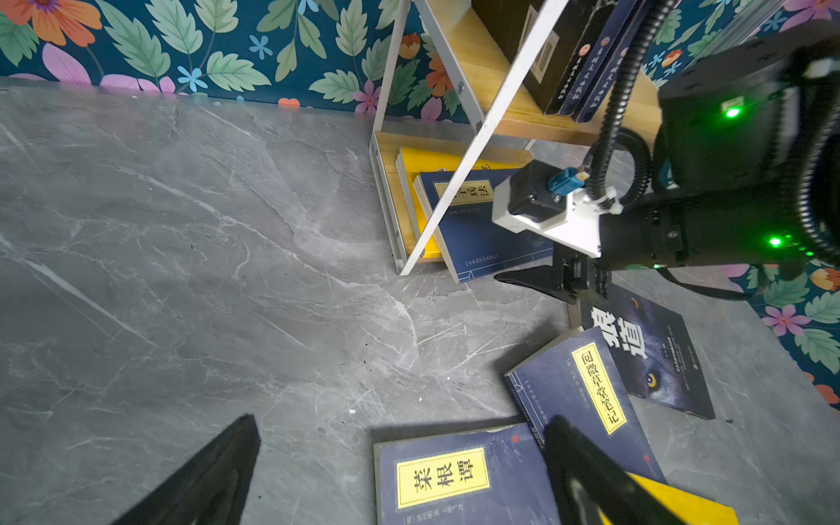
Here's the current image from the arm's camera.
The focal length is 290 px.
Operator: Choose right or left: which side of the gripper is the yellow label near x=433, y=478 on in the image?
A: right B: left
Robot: A
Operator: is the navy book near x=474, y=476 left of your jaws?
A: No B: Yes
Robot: A
